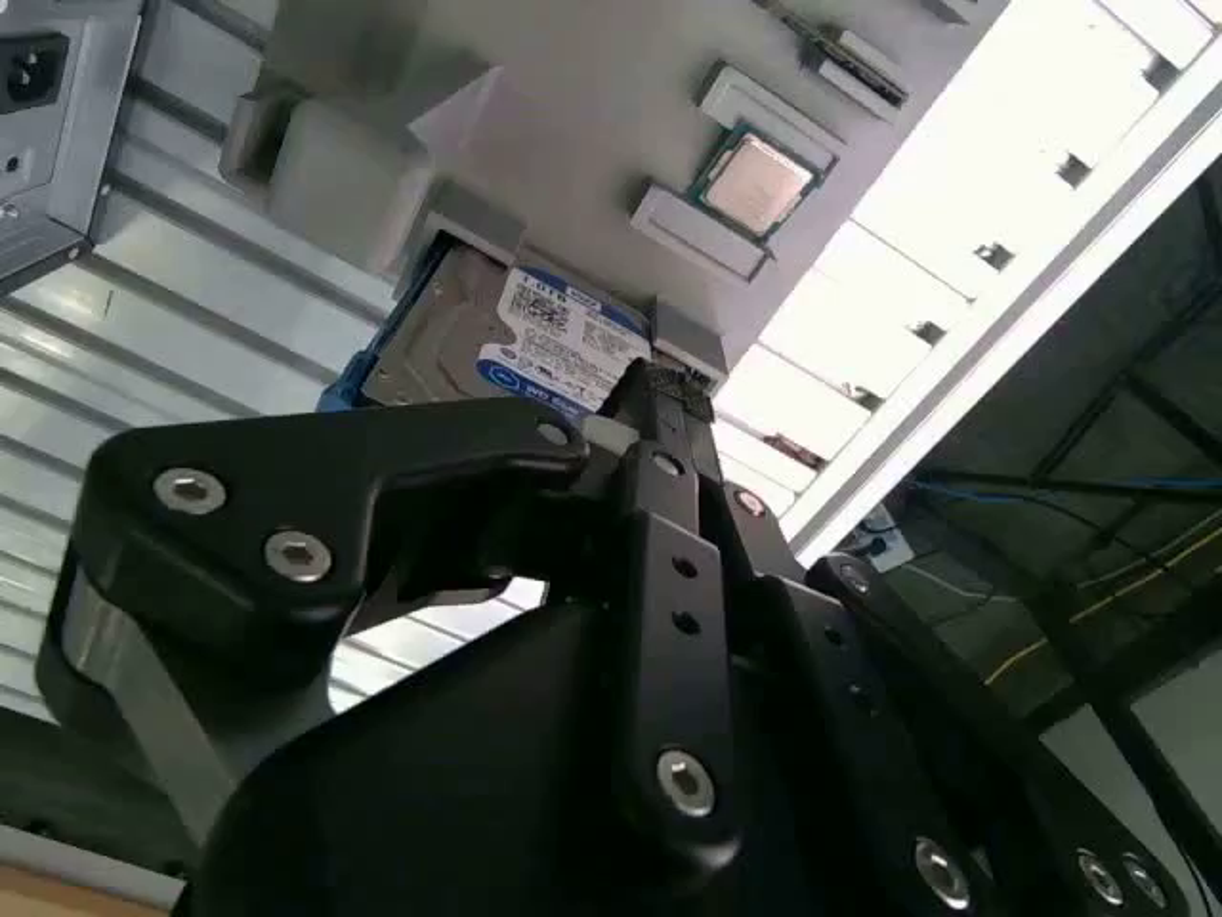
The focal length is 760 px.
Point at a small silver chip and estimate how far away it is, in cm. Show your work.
Location: (757, 186)
Edges: (719, 163), (792, 209)
Size in pixels = √((792 − 719)² + (209 − 163)²) = 86 px
Physical size ≈ 3.3 cm
Depth = focal length × physical size ÷ size in pixels = 760 × 3.3 ÷ 86 = 29.2 cm
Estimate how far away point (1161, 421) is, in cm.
124.2
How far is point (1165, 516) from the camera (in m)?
1.338
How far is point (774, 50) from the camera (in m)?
0.266
